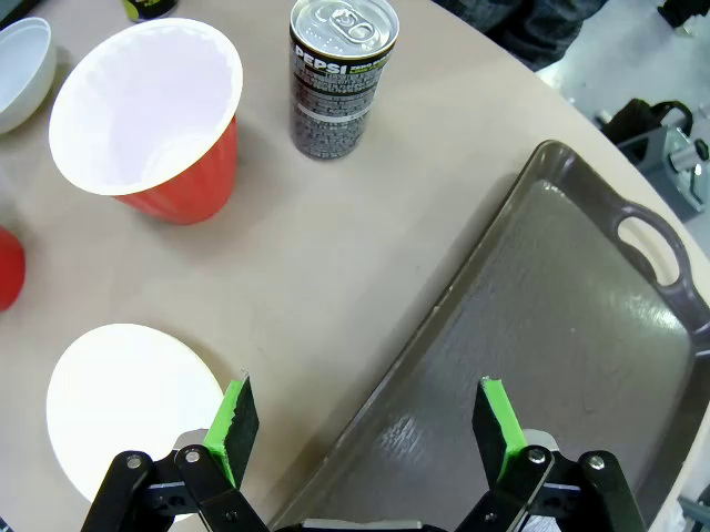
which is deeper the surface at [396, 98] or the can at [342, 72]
surface at [396, 98]

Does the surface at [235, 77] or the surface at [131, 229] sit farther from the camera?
surface at [131, 229]

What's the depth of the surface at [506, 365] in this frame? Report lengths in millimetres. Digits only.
259

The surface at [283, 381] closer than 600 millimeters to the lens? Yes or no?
Yes.

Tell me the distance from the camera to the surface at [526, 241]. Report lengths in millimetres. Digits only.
278

